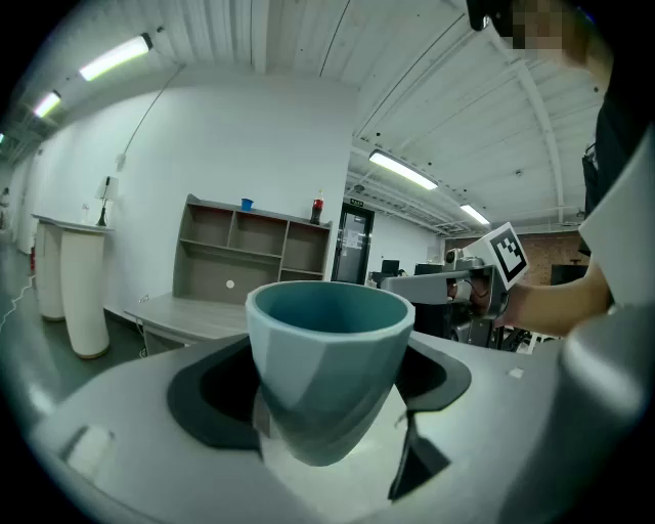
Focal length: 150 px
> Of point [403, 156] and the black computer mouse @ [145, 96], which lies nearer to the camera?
Not in view.
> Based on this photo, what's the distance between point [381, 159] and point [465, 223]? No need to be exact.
About 3.9 meters.
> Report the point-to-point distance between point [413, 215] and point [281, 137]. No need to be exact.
About 4.2 meters.
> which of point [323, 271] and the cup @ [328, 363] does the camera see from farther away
Point [323, 271].
